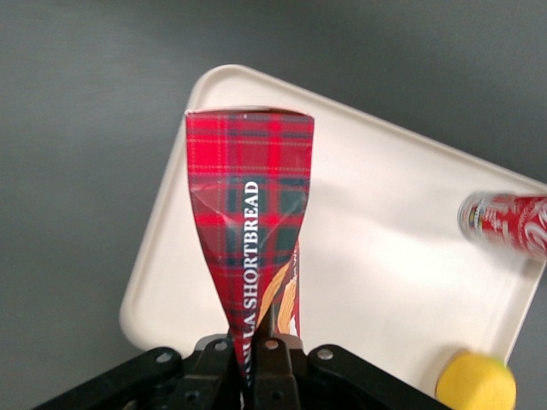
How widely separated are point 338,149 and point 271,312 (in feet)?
0.711

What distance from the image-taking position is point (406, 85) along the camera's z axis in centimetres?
31.5

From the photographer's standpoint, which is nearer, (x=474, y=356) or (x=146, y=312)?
(x=146, y=312)

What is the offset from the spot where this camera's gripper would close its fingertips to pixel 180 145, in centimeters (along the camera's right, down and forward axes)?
(-7.4, -11.0, 13.6)

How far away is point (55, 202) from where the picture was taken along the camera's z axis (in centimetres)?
29.4

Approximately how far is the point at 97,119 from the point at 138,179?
0.208ft

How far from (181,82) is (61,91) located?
0.103m

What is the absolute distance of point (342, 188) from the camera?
0.318 metres

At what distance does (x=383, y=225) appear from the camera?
0.325 meters

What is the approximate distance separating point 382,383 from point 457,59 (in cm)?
33.1

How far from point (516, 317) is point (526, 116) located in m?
0.208

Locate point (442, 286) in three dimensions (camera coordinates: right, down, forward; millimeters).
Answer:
(170, 79, 336)

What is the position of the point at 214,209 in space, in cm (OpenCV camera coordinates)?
(-1.9, 0.0, 10.1)

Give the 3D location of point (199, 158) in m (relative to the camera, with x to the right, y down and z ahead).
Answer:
(-0.023, -0.015, 0.099)

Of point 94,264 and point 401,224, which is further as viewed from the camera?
point 401,224

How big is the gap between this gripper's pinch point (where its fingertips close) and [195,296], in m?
0.166

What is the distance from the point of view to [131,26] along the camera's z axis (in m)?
0.288

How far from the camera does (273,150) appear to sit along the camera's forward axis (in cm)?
10.0

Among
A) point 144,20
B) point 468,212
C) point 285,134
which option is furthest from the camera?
point 468,212

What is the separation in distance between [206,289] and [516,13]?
1.309 ft

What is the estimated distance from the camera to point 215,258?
10.4cm

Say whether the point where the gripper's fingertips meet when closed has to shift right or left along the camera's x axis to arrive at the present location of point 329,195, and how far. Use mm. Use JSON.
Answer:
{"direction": "right", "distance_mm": 63}

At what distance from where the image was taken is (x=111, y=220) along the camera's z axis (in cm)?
30.1

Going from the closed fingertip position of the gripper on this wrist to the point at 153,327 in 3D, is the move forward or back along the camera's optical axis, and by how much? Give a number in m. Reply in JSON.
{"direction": "forward", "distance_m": 0.147}

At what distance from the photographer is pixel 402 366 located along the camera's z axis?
0.342 metres

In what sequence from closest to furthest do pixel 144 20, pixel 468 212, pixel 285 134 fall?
pixel 285 134 → pixel 144 20 → pixel 468 212
